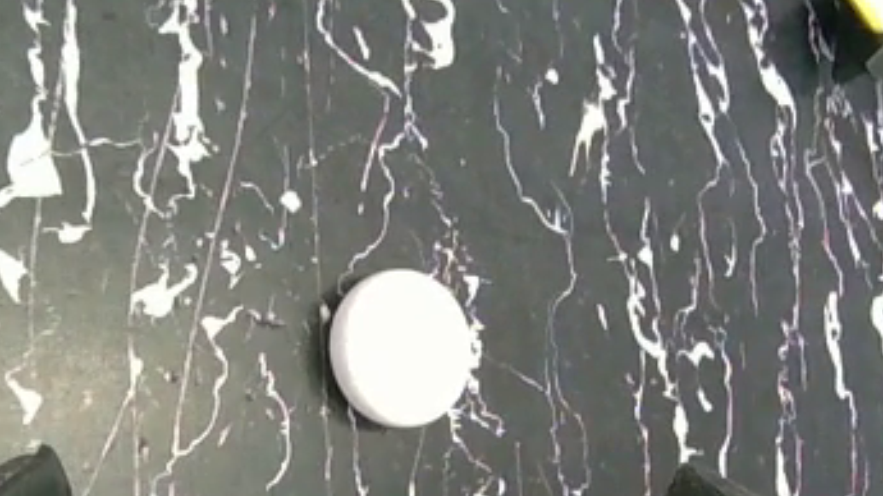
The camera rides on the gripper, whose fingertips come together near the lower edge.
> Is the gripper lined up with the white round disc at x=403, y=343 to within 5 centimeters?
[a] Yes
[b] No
b
